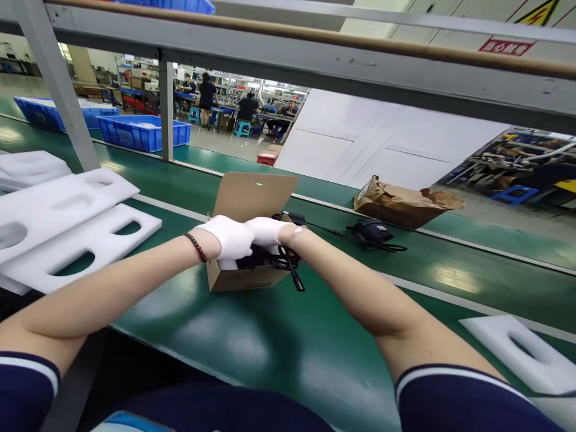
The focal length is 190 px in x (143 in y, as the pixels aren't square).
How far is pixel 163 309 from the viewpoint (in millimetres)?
417

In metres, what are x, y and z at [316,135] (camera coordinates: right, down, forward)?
(0.221, -0.925, 1.760)

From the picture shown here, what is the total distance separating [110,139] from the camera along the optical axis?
2.700ft

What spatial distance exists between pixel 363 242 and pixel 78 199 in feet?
3.034

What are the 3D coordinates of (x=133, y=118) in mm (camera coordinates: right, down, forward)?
(-999, -871, 977)

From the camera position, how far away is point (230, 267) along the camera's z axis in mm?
334

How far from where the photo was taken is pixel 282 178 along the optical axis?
37.6cm

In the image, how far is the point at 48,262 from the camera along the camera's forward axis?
0.249m

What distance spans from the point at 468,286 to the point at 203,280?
0.874m

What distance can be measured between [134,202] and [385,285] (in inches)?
27.78

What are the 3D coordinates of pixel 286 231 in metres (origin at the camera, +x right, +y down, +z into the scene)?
(-0.006, 0.034, 0.323)

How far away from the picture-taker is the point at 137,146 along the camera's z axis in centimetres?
85.9

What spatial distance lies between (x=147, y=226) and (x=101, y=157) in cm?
98.9

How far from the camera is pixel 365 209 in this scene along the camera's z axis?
101.6 centimetres

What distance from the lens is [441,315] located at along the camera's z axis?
2.111ft

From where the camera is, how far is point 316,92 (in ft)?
5.188
